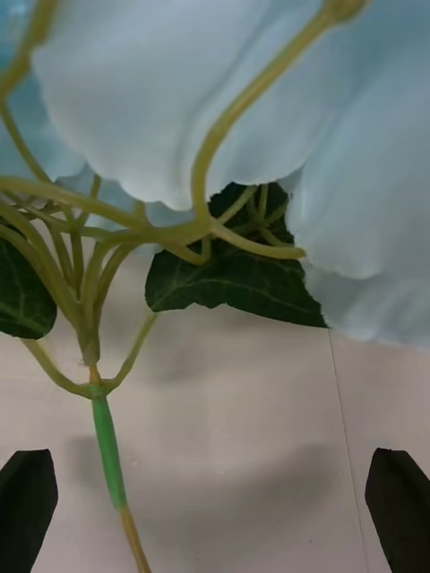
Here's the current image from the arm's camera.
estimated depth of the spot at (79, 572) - 0.13 m
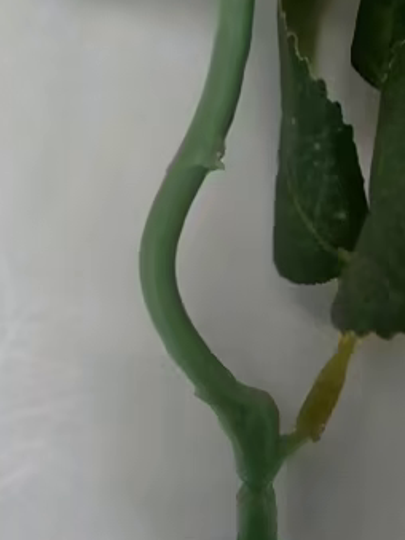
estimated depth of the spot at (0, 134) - 0.11 m
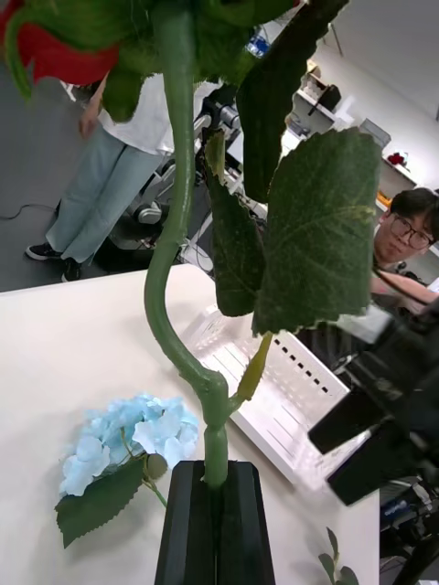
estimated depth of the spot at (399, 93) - 4.50 m
